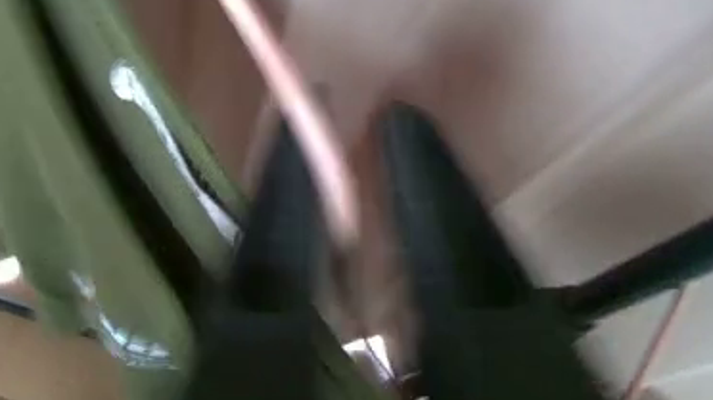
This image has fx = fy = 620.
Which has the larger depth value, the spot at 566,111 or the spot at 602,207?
spot at 602,207
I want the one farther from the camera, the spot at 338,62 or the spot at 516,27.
spot at 338,62
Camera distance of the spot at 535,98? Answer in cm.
46.9
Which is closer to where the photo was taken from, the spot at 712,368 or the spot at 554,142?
spot at 554,142
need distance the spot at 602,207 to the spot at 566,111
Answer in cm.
11.5
